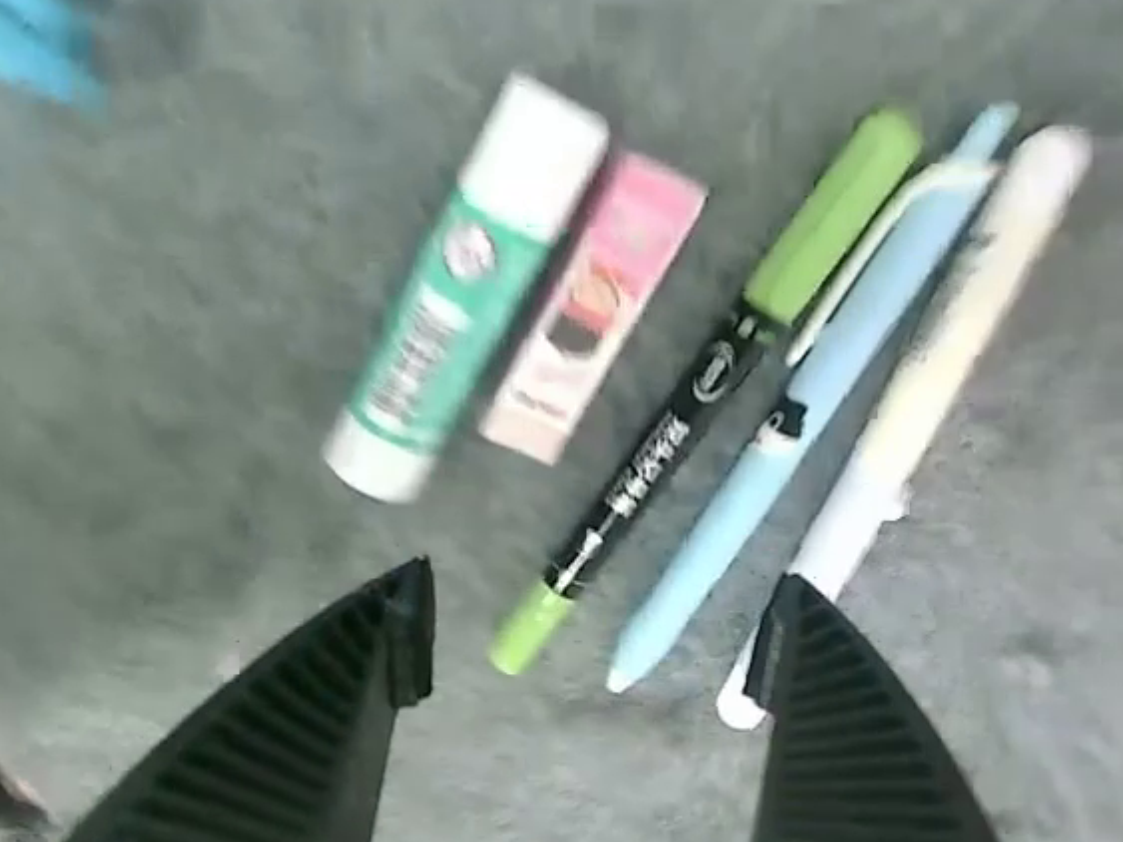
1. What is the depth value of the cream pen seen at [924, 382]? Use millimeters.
Close to 182 mm.
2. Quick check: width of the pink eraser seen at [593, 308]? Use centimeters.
About 1.6 cm.
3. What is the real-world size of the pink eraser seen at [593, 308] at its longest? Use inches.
About 2.3 in, I think.
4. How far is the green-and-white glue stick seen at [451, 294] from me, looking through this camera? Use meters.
0.160 m from the camera.
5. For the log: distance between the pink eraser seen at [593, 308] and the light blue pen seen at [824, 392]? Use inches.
Roughly 2.1 in in a straight line.
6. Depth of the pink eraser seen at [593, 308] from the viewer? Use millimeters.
That's 165 mm.
